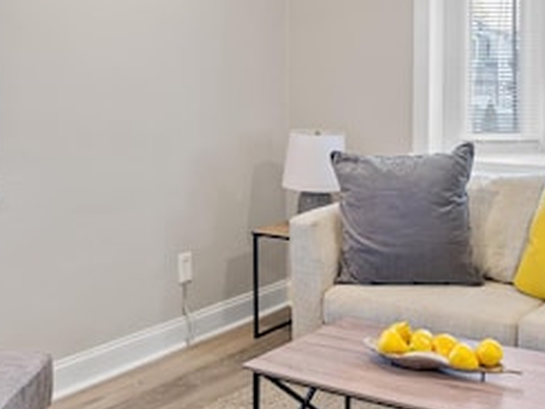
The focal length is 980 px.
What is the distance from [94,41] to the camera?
416cm

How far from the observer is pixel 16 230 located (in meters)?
3.96

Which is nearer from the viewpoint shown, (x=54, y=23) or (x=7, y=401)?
(x=7, y=401)

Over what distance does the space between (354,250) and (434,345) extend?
1.16 metres

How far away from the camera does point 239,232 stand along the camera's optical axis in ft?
16.5

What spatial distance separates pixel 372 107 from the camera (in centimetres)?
494

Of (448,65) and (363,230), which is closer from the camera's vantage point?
(363,230)

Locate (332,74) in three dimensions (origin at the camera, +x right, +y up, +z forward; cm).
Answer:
(31, 67, 506)

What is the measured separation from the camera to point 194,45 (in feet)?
15.2

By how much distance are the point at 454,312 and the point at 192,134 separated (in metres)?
1.65

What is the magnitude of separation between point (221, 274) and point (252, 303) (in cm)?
30

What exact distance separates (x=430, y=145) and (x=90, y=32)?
1.70 meters

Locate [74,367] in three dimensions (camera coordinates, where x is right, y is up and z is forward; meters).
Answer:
(-0.80, -0.66, 4.27)

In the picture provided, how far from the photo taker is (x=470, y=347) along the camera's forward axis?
2882 millimetres

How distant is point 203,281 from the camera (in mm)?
4849

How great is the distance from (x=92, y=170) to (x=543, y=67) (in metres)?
2.21

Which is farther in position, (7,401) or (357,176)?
(357,176)

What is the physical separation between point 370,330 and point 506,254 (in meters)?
1.00

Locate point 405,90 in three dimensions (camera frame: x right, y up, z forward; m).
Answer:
(0.66, 0.57, 4.82)

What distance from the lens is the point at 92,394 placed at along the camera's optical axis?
4.21 metres

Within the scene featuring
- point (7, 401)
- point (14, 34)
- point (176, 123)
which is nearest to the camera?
point (7, 401)

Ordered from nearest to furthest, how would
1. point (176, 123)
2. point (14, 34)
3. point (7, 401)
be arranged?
point (7, 401)
point (14, 34)
point (176, 123)

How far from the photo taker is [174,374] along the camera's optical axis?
440 cm
